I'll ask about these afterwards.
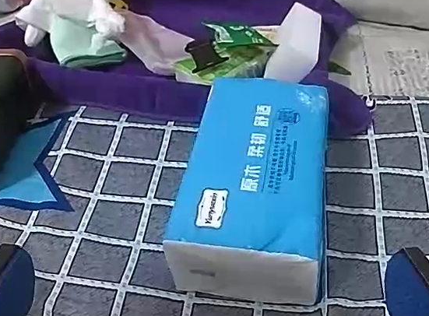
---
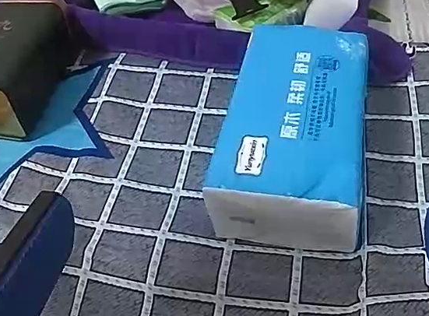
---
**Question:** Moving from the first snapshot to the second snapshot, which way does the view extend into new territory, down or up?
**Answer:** down

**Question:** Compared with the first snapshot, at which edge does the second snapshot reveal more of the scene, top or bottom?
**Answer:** bottom

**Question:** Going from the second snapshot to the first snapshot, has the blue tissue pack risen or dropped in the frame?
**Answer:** dropped

